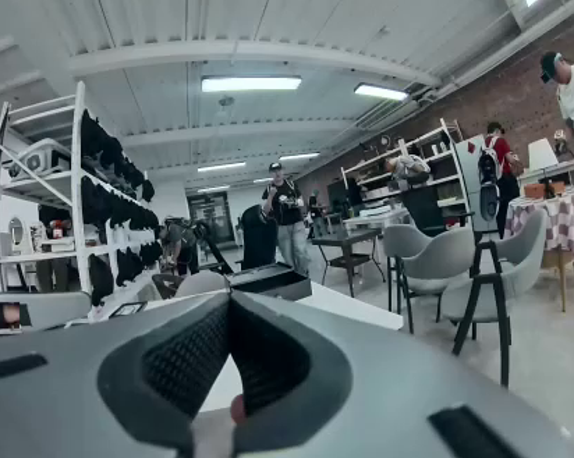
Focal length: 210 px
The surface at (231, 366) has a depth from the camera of 36.8 cm.
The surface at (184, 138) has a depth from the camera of 303.9 cm.
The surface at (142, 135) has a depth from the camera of 271.2 cm.
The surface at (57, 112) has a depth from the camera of 59.4 cm.
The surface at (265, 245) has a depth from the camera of 152.0 cm.
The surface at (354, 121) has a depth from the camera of 452.2 cm.
